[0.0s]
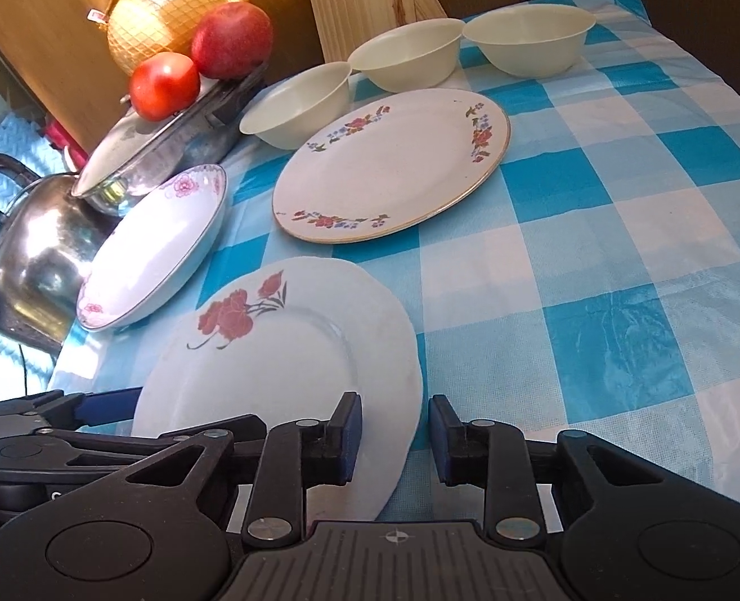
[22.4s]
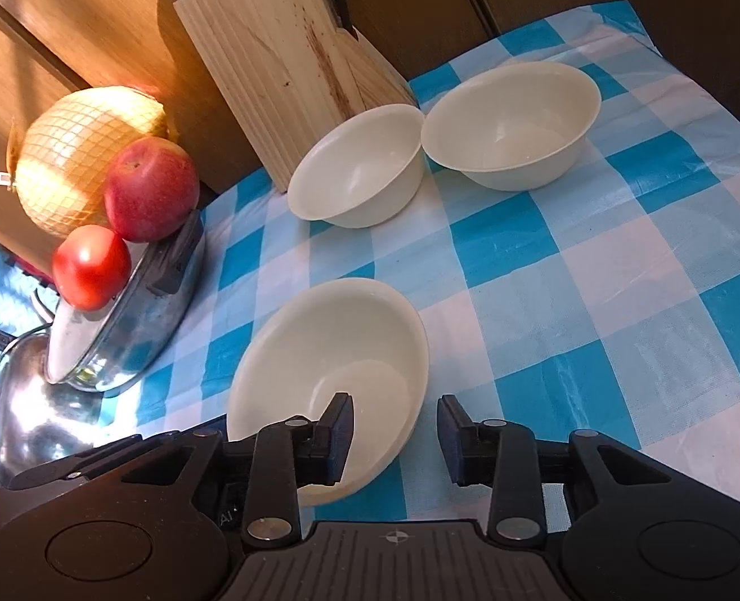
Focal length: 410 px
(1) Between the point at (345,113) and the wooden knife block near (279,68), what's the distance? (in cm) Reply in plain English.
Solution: roughly 7.1 centimeters
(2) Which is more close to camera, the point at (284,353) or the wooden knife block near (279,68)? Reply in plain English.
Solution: It looks like the point at (284,353) is nearer.
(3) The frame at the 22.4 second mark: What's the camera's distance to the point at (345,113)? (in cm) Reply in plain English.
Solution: It's 33.9 centimeters away.
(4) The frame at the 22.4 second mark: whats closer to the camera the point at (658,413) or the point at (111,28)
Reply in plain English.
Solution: Closer: the point at (658,413)
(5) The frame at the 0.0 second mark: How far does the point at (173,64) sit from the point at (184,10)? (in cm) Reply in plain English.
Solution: They're about 8.2 centimeters apart.
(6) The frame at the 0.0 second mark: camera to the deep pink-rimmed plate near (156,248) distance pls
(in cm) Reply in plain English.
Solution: It's about 37.3 centimeters away.
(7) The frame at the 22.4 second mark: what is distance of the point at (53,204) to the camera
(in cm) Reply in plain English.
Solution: 28.5 centimeters, roughly.
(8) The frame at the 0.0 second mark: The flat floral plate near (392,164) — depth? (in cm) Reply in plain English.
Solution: Around 28.0 centimeters.
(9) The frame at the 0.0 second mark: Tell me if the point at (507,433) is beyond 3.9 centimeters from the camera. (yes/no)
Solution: yes
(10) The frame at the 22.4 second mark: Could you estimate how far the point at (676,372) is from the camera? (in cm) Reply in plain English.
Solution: Roughly 14.5 centimeters.
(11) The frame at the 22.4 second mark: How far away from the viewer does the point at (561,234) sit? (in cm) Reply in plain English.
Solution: Roughly 21.3 centimeters from the viewpoint.
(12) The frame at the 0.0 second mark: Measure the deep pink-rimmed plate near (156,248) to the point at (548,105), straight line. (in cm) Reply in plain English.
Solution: Around 36.8 centimeters, point to point.
